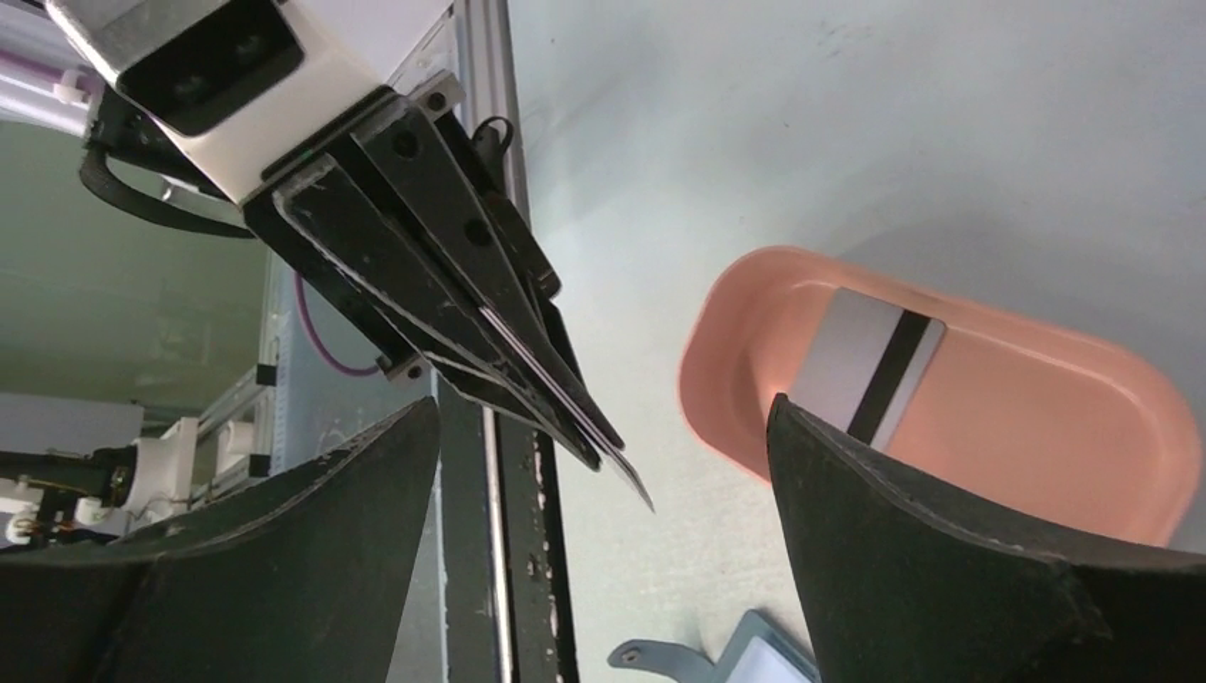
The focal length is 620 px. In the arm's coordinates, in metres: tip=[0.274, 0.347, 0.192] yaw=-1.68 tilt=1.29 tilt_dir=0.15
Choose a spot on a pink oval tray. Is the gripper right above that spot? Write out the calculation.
Pink oval tray: at (1048, 423)
Where the gripper would land: (869, 465)
Error right in the image ≈ 0.071 m
Error up in the image ≈ 0.011 m
Image right, in the arm's axes = (cos(yaw), sin(yaw)) = (cos(-1.68), sin(-1.68)) = (-0.109, -0.994)
Image up, in the arm's axes = (-sin(yaw), cos(yaw)) = (0.994, -0.109)
Move = error right × image right + error up × image up = 0.071 × (-0.109, -0.994) + 0.011 × (0.994, -0.109) = (0.003, -0.072) m
New position = tip + move = (0.274, 0.347) + (0.003, -0.072) = (0.277, 0.275) m
Distance to move = √(0.003² + (-0.072)²) = 0.072 m
Lined up (within 0.02 m)? 0.072 ≥ 0.02, so no
